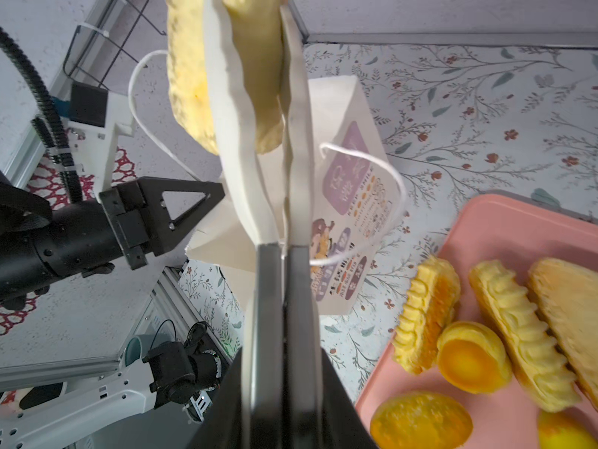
Input: Find the difference in distance from the camera, the spot at pixel 401,85 versus the spot at pixel 523,252.
1) 0.153 m
2) 0.245 m
3) 0.096 m
Output: 1
Input: The spot at pixel 530,39 is less than 0.8 m from camera, true?
1) Yes
2) No
Output: 1
Input: Which one's nearer, the spot at pixel 173,338 or the spot at pixel 394,140?
1) the spot at pixel 173,338
2) the spot at pixel 394,140
Output: 2
Input: Based on this photo, what's the distance between the spot at pixel 523,252 and the spot at pixel 394,140?
1) 0.068 m
2) 0.249 m
3) 0.477 m
4) 0.130 m
Output: 2
